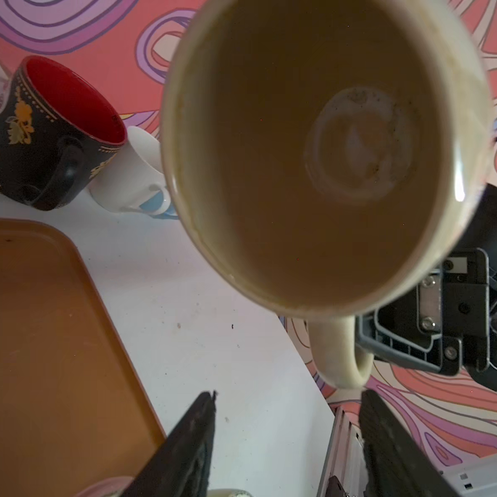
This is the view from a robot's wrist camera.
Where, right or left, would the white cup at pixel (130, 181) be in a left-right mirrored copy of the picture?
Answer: Right.
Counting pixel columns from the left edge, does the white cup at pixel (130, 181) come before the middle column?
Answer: Yes.
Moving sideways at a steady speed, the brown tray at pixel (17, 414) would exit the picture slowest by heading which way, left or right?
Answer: Right.
